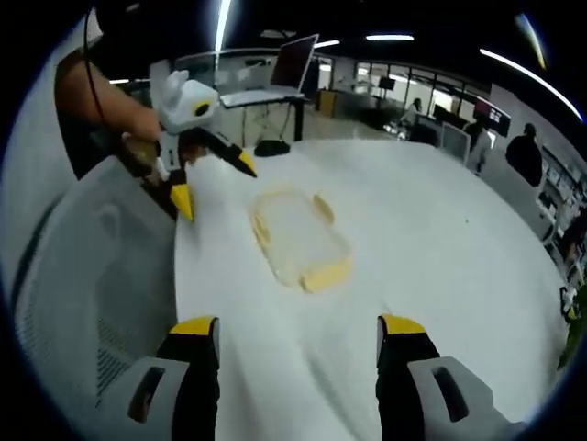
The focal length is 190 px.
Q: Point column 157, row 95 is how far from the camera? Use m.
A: 0.170
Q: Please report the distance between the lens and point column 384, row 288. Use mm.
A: 222
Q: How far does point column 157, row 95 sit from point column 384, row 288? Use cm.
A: 40.6
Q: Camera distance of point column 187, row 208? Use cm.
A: 21.9
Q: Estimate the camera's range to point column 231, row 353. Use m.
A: 0.156
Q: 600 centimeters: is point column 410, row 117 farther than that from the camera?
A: no
